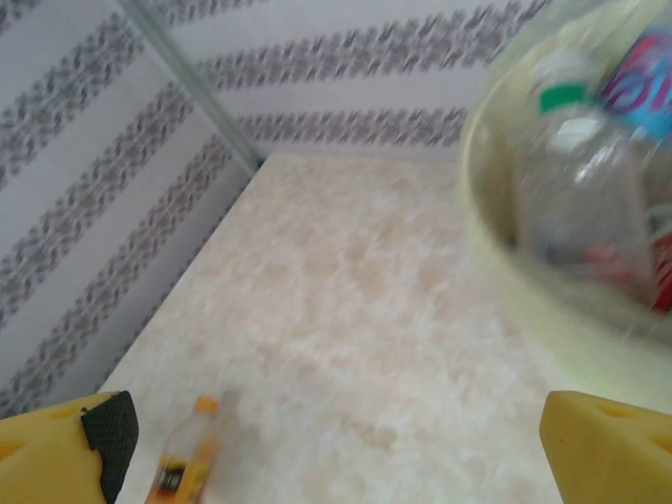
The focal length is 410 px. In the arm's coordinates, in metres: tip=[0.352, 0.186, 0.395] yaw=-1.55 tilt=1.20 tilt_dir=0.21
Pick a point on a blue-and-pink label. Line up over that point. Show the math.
Blue-and-pink label: pixel (635, 93)
Where the gripper would land: below the image
Gap right in the image ≈ 0.148 m
Gap up in the image ≈ 0.195 m
Image right, in the arm's axes = (cos(yaw), sin(yaw)) = (cos(-1.55), sin(-1.55)) = (0.021, -1.000)
Image up, in the arm's axes = (-sin(yaw), cos(yaw)) = (1.000, 0.021)
Move = gap right × image right + gap up × image up = 0.148 × (0.021, -1.000) + 0.195 × (1.000, 0.021) = (0.198, -0.144) m
New position = tip + move = (0.352, 0.186) + (0.198, -0.144) = (0.550, 0.042) m
Distance to move = √(0.198² + (-0.144)²) = 0.245 m
Lined up before moving (within 0.02 m)? 0.245 ≥ 0.02, so no
